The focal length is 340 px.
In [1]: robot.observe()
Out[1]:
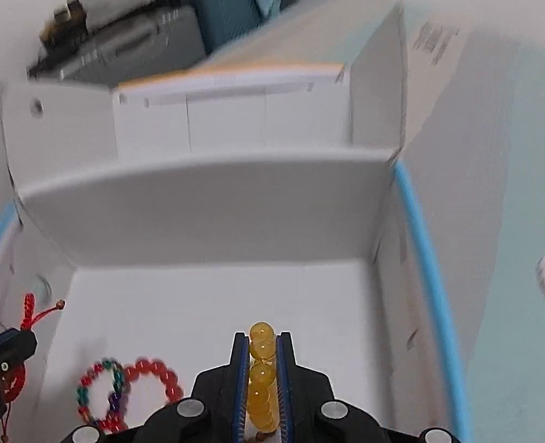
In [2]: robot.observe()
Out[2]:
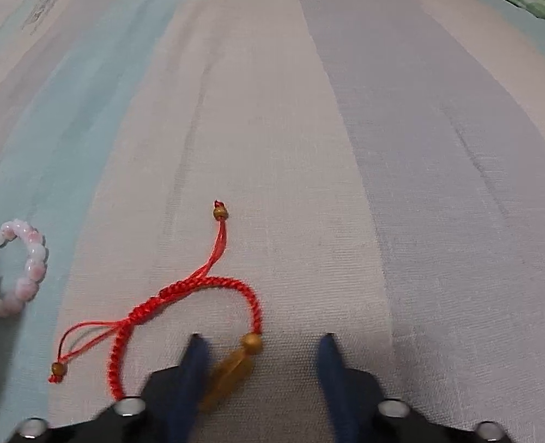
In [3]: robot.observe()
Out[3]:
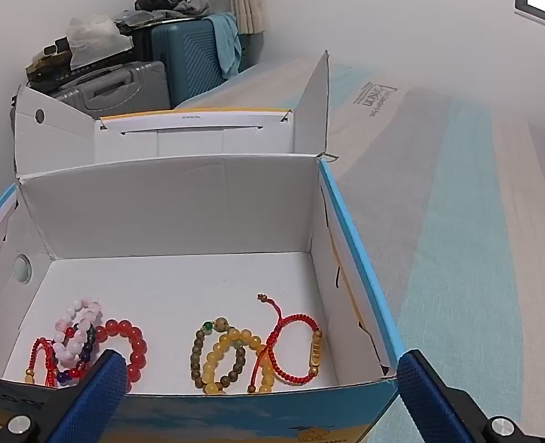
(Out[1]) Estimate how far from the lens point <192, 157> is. 24.0 centimetres
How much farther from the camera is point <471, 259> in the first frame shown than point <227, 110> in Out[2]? 9.2 centimetres
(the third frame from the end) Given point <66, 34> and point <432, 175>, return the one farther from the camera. point <66, 34>
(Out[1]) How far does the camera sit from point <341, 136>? 44.1 centimetres
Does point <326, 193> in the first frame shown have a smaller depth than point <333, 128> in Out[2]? no
